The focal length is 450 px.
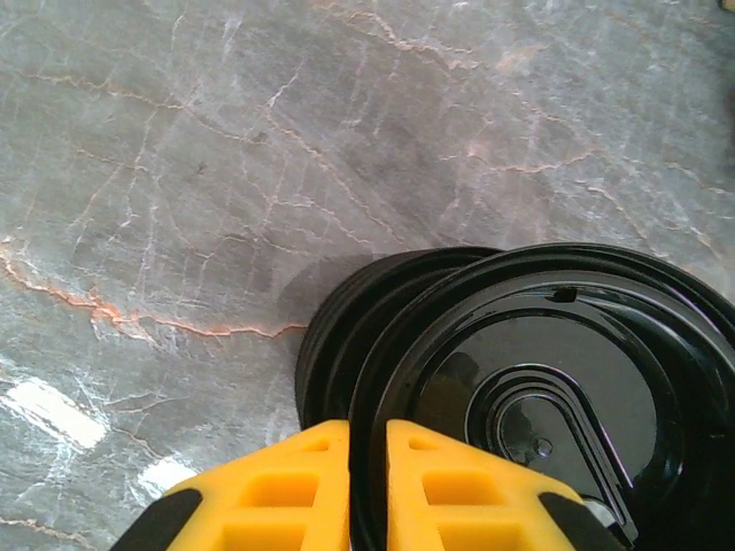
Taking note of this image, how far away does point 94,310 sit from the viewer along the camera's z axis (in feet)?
0.48

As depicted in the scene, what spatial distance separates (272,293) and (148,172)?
5.8cm

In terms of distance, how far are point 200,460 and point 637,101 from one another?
0.787 ft

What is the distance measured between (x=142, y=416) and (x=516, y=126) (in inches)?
7.14

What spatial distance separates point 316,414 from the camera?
0.11m

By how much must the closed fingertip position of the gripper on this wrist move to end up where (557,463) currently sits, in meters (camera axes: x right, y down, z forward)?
(0.045, 0.009, 0.011)

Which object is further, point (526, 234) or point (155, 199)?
point (526, 234)

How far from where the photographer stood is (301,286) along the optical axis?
0.17 meters

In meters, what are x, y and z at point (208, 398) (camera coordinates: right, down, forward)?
(-0.054, 0.043, 0.158)

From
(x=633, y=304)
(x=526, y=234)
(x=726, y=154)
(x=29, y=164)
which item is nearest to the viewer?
(x=633, y=304)

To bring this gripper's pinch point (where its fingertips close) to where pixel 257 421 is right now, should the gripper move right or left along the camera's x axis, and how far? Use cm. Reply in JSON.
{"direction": "left", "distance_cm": 3.9}

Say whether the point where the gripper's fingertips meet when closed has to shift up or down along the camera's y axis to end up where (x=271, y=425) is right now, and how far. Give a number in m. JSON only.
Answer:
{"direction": "down", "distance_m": 0.019}

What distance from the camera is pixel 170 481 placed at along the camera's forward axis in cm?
15.5

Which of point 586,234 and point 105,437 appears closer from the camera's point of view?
point 105,437

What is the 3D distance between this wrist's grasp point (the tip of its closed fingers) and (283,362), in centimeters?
7.7

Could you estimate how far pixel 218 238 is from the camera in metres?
0.16

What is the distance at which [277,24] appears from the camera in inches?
6.35

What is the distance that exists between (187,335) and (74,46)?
10.1 centimetres

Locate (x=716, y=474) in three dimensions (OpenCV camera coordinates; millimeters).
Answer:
(75, 42, 95)

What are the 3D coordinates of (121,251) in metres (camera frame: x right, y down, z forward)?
(-0.080, -0.008, 0.149)

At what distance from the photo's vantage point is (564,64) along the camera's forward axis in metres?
0.20

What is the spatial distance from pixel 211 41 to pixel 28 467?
153 mm

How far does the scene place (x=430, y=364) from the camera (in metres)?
0.10

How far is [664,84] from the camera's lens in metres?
0.21

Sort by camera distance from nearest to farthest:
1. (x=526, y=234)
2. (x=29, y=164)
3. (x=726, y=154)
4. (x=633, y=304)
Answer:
(x=633, y=304) → (x=29, y=164) → (x=526, y=234) → (x=726, y=154)

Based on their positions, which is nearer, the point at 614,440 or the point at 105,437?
the point at 614,440

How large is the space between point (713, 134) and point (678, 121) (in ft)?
0.08
